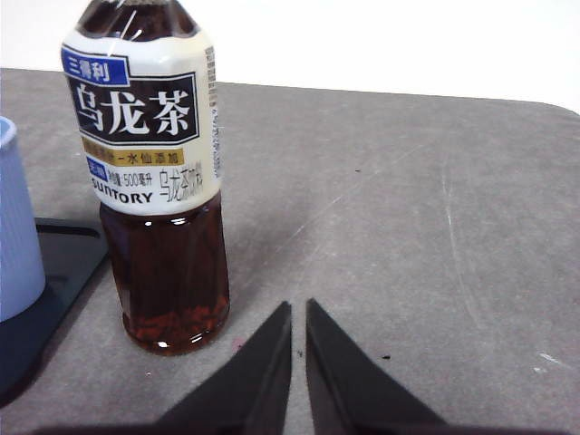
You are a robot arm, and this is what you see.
Length of the straight line joining the spot at column 466, row 288 and the spot at column 542, row 337, in cm? Reply in plain English.
Best guess: 5.6cm.
Depth-wise, the spot at column 73, row 244 or the spot at column 443, row 178: which comes first? Reply in plain English.
I'd say the spot at column 73, row 244.
Camera-to-spot at column 466, row 288 range, in cm? Reply in plain English.
30.5cm.
i need the depth for the spot at column 542, row 337
Answer in cm. Reply in plain English.
Depth: 27.1cm.
how far the spot at column 410, row 117 from the spot at column 355, row 319
Answer in cm. Reply in plain English.
Around 41.5cm, point to point.
Which is nearest the camera out of the spot at column 478, row 353 and the spot at column 410, row 117? Reply in plain English.
Closer: the spot at column 478, row 353
What's the distance to the spot at column 355, row 319 from the camera position, in cm? Reply in plain English.
About 27.4cm from the camera.
